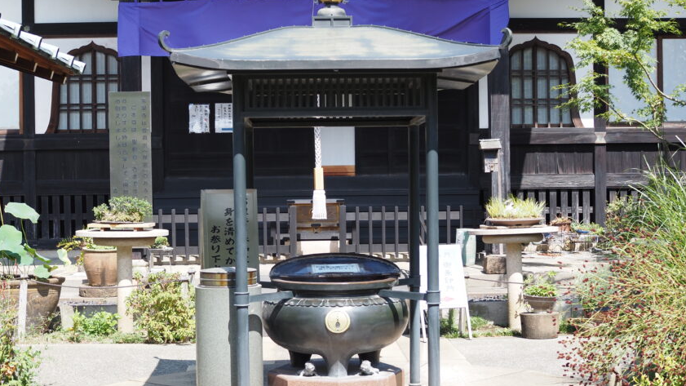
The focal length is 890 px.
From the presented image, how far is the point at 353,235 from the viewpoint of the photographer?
1612cm

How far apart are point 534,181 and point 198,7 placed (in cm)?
722

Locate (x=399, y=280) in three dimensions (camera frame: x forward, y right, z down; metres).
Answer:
(7.85, 0.50, 0.77)

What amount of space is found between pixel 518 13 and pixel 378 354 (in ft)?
37.6

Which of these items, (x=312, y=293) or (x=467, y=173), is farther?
(x=467, y=173)

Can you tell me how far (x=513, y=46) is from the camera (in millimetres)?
17312

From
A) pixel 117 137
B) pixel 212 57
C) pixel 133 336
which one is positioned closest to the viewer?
pixel 212 57

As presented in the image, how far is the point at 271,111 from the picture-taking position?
674cm

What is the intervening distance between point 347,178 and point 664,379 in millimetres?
12367

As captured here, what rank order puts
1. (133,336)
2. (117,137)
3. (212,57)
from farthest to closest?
(117,137) → (133,336) → (212,57)

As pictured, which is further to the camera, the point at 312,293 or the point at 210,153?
the point at 210,153

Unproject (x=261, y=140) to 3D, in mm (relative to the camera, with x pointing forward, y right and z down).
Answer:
(17454, -1598, -1023)

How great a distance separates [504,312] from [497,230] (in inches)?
45.9

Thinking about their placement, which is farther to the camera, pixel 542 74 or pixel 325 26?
pixel 542 74

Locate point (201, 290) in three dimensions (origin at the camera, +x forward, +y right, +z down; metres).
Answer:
(6.85, -1.09, 0.75)

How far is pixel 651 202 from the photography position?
778 centimetres

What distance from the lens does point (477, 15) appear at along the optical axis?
15198mm

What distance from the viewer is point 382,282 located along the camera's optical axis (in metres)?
7.02

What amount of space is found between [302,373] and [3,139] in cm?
1219

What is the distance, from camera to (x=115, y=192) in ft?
51.7

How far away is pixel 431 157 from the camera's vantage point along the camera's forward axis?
6.76 m

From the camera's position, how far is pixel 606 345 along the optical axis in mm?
6279

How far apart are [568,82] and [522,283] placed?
25.2 ft
